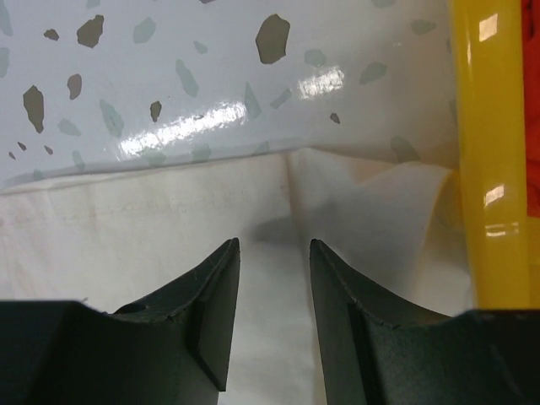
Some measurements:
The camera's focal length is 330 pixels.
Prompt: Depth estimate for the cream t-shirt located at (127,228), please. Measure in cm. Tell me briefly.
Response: The cream t-shirt located at (127,228) is at a depth of 19.3 centimetres.

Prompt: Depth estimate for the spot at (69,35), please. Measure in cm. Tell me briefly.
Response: The spot at (69,35) is at a depth of 16.2 centimetres.

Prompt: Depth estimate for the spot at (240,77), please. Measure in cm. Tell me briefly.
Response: The spot at (240,77) is at a depth of 14.8 centimetres.

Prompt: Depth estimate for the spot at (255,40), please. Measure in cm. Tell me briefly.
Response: The spot at (255,40) is at a depth of 14.1 centimetres.

